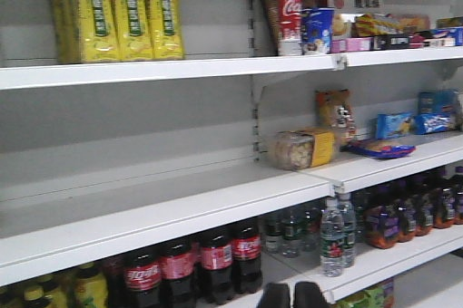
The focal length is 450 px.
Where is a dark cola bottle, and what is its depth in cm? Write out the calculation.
Location: (176, 255)
Endpoints: (162, 278), (193, 276)
Size in pixels = sqrt((193 - 162)^2 + (278 - 276)^2) = 31 px
Real size: about 7.4 cm
Depth = focal length * real size / size in pixels = 450 * 7.4 / 31 = 107.4 cm
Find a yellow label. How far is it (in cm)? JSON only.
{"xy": [133, 35], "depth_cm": 84.8}
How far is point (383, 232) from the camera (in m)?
1.39
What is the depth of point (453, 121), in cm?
170.2
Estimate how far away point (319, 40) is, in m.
1.10
